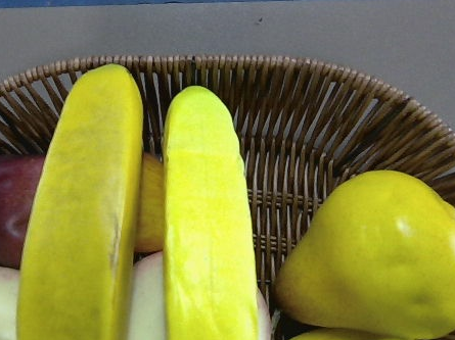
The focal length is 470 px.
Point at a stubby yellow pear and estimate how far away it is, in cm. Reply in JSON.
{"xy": [388, 260], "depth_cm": 19.1}
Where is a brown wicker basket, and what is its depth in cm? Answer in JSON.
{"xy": [317, 124], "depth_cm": 25.4}
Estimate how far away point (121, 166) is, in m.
0.183
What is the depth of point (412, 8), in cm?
27.6
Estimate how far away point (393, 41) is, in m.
0.275
